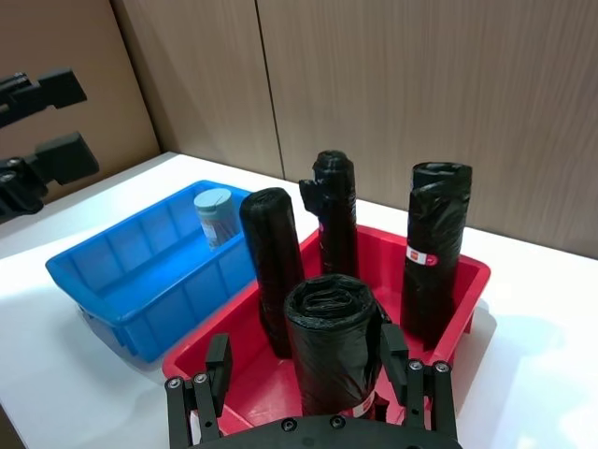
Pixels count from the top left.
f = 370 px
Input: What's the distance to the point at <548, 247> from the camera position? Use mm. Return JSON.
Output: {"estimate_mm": 449}
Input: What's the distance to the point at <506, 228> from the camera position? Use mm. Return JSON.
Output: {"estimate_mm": 471}
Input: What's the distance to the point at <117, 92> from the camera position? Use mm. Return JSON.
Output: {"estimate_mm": 790}
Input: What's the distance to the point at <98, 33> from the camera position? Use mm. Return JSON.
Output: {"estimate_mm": 731}
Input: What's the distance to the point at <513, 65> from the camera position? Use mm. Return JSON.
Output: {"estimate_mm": 379}
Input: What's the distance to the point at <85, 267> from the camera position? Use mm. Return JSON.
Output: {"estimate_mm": 448}
